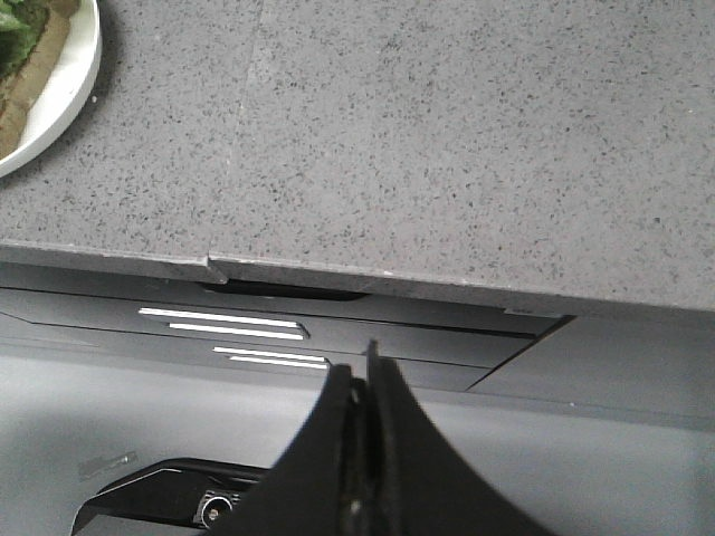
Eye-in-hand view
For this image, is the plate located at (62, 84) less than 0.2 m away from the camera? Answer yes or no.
no
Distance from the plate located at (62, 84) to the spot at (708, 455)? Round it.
1.25 m
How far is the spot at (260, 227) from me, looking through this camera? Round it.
0.30 m
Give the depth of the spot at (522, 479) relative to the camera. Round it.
1.09 m
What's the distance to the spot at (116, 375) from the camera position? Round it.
1.21 m
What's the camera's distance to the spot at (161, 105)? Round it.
0.33 m
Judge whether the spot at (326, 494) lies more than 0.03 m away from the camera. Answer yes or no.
yes
